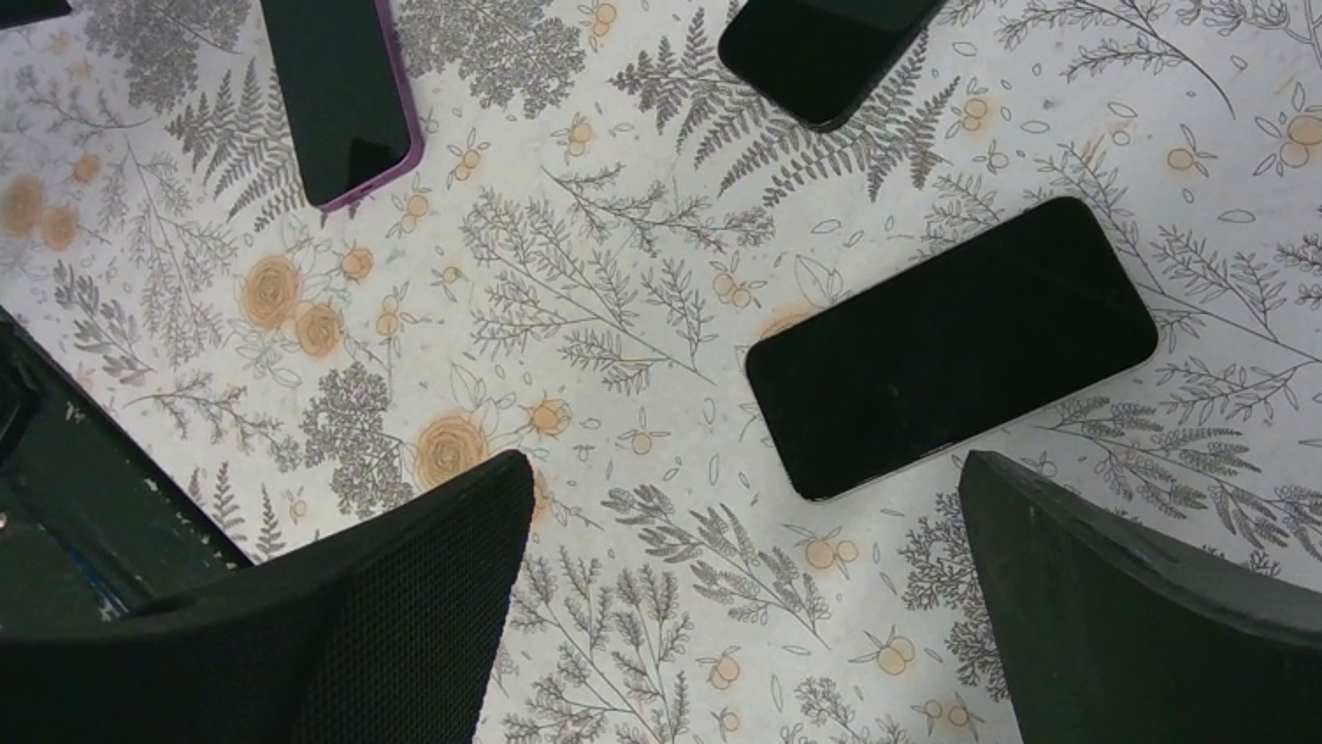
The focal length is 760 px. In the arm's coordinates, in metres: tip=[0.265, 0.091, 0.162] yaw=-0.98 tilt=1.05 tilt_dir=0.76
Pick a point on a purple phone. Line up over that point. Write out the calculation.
Purple phone: at (337, 67)
Where the gripper would land: (863, 479)
Gap right in the image ≈ -0.269 m
Gap up in the image ≈ 0.214 m
Image right, in the arm's axes = (cos(yaw), sin(yaw)) = (cos(-0.98), sin(-0.98)) = (0.557, -0.830)
Image up, in the arm's axes = (-sin(yaw), cos(yaw)) = (0.830, 0.557)
Move = gap right × image right + gap up × image up = -0.269 × (0.557, -0.830) + 0.214 × (0.830, 0.557) = (0.028, 0.342) m
Target = tip + move = (0.265, 0.091) + (0.028, 0.342) = (0.293, 0.433) m
Distance to move = √(0.028² + 0.342²) = 0.343 m
Lined up to begin with (within 0.02 m)? 0.343 ≥ 0.02, so no
